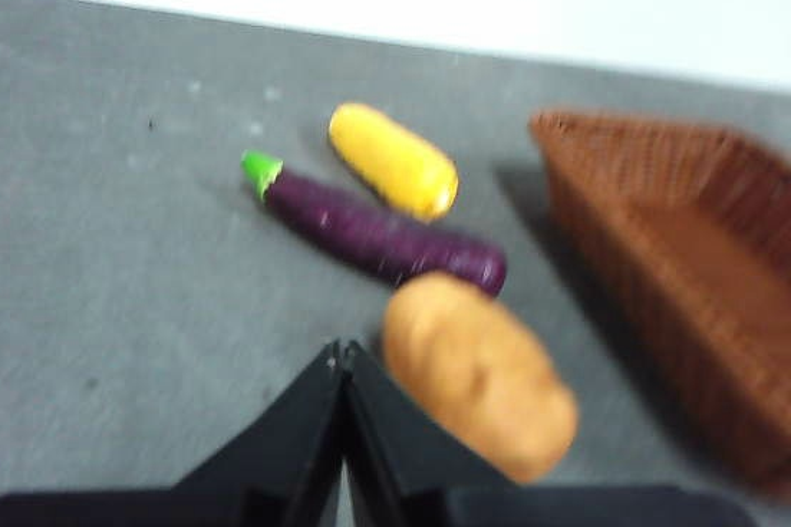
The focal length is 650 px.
With respect to the potato, does a leftward slide of the gripper in the camera image move it toward it or away from it?
A: toward it B: away from it
B
If a photographer sorted just the yellow vegetable @ (392, 160) and the potato into near and far layers, would the potato go in the background or the foreground?
A: the background B: the foreground
B
